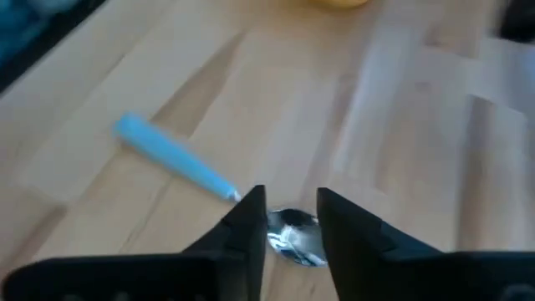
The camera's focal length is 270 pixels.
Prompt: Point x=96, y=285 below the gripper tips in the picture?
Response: yes

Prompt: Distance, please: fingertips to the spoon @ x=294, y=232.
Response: 5.7 cm

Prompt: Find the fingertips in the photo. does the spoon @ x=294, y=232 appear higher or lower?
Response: lower

